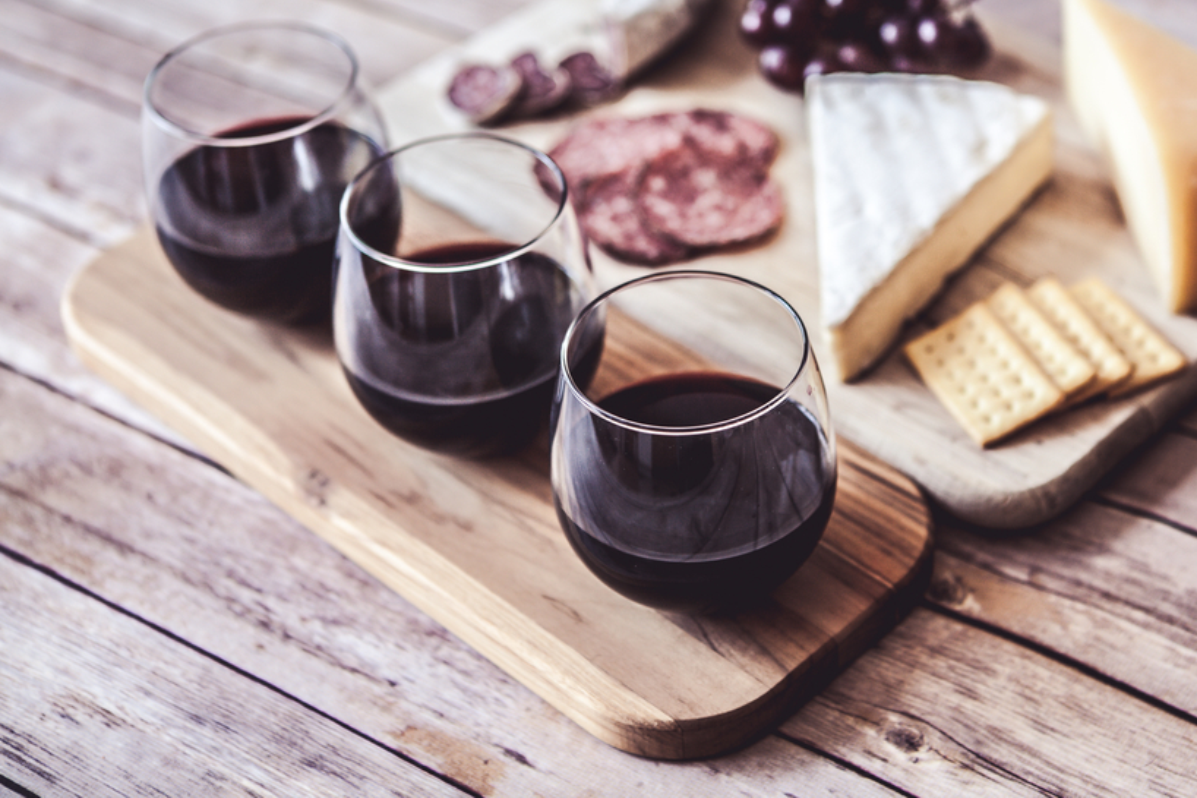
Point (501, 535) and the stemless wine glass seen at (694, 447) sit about 12.6 cm from each other.
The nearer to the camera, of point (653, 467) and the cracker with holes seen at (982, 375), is point (653, 467).
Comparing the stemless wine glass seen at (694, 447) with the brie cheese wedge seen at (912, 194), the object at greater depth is the brie cheese wedge.
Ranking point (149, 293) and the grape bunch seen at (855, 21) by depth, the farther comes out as the grape bunch seen at (855, 21).
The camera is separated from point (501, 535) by 66.5 cm.
